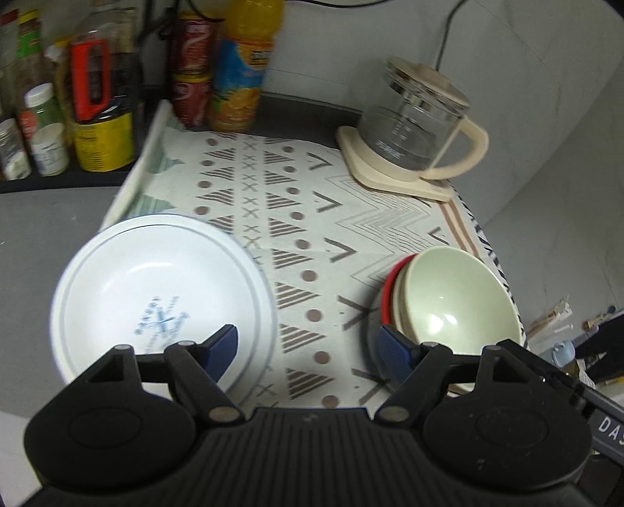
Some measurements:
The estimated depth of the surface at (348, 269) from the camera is 34 centimetres.
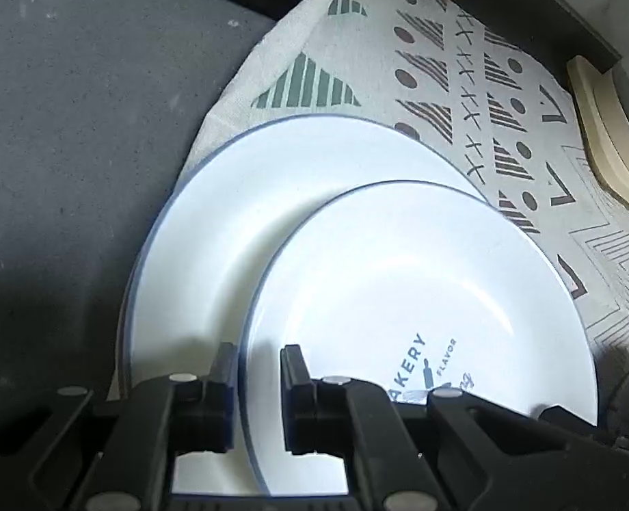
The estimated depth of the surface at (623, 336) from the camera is 37 centimetres.
